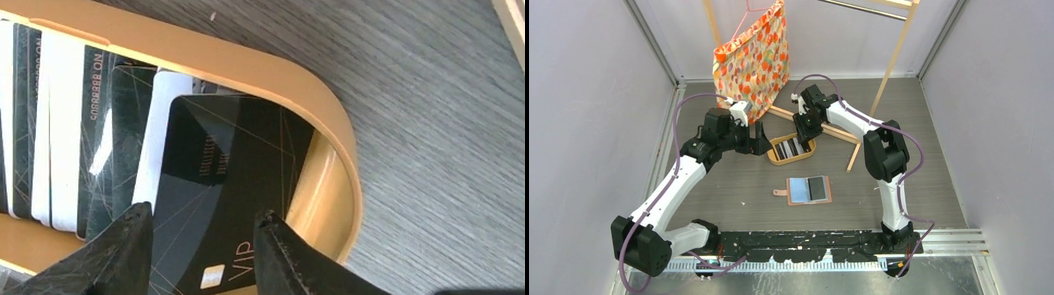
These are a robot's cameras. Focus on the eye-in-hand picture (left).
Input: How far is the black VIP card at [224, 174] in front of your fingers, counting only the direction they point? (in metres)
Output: Close to 0.017 metres.
